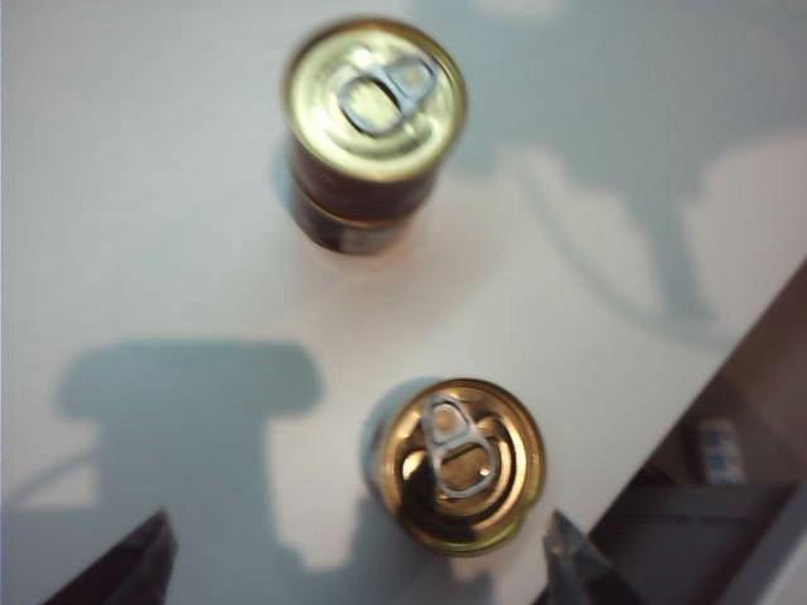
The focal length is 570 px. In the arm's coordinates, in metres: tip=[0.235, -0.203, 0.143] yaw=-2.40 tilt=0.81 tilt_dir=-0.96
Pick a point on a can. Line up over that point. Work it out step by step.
Can: pixel (455, 460)
Where the gripper would land: (341, 501)
Error right in the picture ~ 0.033 m
Error up in the picture ~ 0.014 m
Picture right, in the arm's axes = (cos(yaw), sin(yaw)) = (cos(-2.40), sin(-2.40)) = (-0.737, -0.675)
Picture up, in the arm's axes = (-sin(yaw), cos(yaw)) = (0.675, -0.737)
Move = error right * picture right + error up * picture up = 0.033 * (-0.737, -0.675) + 0.014 * (0.675, -0.737) = (-0.015, -0.033) m
New position = tip + move = (0.235, -0.203) + (-0.015, -0.033) = (0.220, -0.236) m
Length of the move = sqrt((-0.015)**2 + (-0.033)**2) = 0.036 m
Lined up before moving (within 0.02 m)? 0.036 >= 0.02, so no
